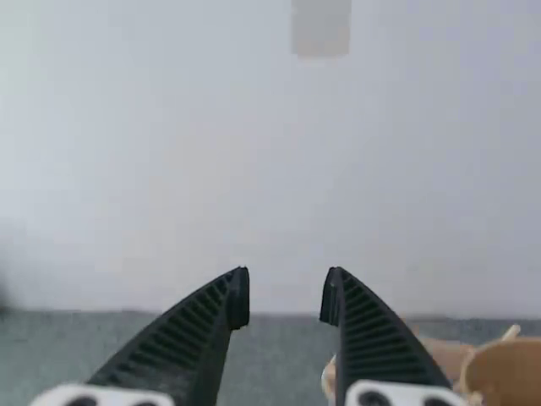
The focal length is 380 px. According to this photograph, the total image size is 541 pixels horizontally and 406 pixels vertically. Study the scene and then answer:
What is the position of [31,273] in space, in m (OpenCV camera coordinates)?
(-0.359, 0.102, 0.555)

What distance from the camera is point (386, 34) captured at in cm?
36.5

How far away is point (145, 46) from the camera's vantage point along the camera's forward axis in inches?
15.74

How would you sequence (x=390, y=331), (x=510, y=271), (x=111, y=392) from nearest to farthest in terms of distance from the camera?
(x=111, y=392) < (x=390, y=331) < (x=510, y=271)

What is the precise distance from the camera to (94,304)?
563 mm

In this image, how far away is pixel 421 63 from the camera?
0.371m

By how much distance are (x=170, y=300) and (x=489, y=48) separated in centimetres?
48.6

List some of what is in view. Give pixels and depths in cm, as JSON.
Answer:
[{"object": "white wall", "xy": [254, 127], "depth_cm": 41.9}]

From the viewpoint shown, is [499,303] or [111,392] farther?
[499,303]

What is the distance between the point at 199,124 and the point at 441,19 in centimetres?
26.4

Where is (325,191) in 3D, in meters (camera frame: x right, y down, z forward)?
(0.054, -0.014, 0.441)

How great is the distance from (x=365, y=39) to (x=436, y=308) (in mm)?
335

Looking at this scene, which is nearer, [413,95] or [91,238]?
[413,95]

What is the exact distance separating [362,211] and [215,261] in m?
0.201

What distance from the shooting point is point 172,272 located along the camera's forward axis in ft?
1.704

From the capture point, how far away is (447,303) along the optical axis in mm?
480

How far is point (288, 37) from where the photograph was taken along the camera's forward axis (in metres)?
0.378

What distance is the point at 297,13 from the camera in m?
0.368
